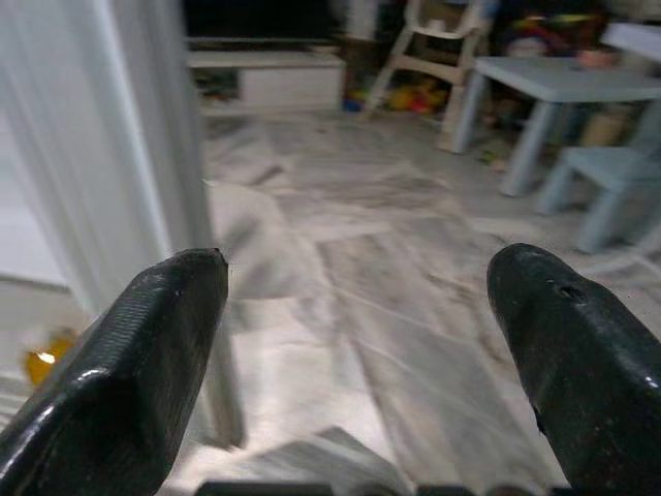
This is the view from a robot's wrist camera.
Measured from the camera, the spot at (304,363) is 41.4 inches away.
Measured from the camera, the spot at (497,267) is 4.0 inches away.
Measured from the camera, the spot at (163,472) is 2.8 inches away.
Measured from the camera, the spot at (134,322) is 2.5 inches away.
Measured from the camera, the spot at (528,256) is 3.5 inches away.
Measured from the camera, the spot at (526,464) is 35.4 inches away.
